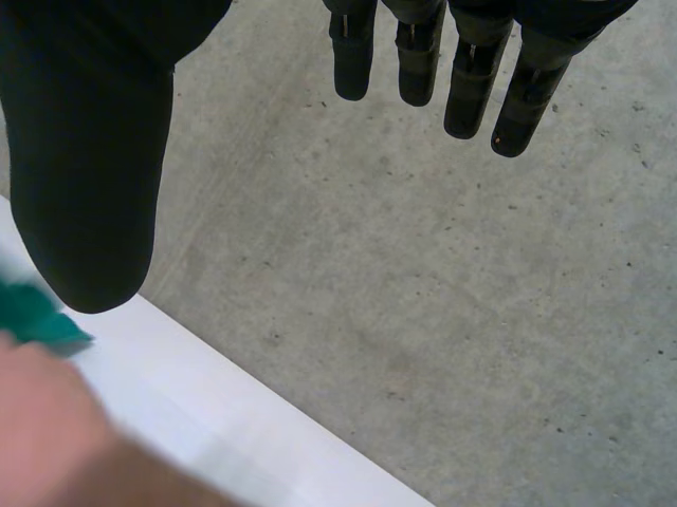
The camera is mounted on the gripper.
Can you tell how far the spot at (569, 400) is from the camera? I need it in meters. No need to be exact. The spot at (569, 400) sits about 0.61 meters away.
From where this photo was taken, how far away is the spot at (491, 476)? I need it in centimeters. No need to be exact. It's 63 centimeters away.
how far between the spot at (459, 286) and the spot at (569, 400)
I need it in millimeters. They're about 231 millimeters apart.
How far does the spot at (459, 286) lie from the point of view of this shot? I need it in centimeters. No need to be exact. The depth is 62 centimeters.
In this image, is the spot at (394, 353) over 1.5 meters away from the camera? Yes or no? no
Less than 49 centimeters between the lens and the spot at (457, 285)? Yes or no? no
